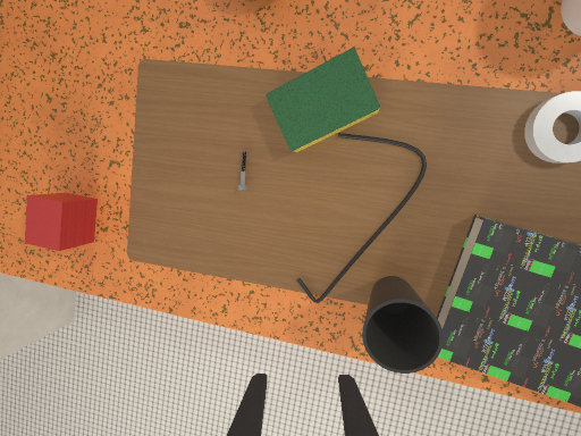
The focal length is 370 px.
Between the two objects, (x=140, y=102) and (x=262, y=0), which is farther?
(x=140, y=102)

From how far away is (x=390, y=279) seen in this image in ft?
1.290

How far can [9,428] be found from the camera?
1.484m

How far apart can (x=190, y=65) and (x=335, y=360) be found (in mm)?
1022

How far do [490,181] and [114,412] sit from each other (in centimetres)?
152.5

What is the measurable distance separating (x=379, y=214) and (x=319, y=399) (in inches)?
39.46

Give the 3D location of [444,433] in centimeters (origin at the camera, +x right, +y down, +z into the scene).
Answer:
(47.9, 66.9, 114.5)

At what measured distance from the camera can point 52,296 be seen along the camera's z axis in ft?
4.052

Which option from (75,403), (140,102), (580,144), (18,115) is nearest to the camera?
(580,144)

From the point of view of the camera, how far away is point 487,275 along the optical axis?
36.4cm

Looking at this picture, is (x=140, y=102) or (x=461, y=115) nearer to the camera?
(x=461, y=115)

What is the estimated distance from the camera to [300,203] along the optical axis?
0.425m

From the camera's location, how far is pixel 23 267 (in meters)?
0.510

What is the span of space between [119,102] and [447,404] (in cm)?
120.7

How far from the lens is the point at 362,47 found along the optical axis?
0.391 metres

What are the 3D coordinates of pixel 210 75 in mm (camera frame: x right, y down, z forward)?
(-93, -165, 426)

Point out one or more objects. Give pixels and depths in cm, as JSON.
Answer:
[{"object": "cup", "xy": [401, 328], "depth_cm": 38.3}, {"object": "block", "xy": [60, 220], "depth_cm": 42.2}, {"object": "sponge", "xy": [323, 101], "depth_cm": 37.5}, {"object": "book", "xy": [516, 309], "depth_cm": 36.2}, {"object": "bolt", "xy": [243, 173], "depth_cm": 42.5}]

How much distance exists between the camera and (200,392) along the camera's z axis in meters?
1.295
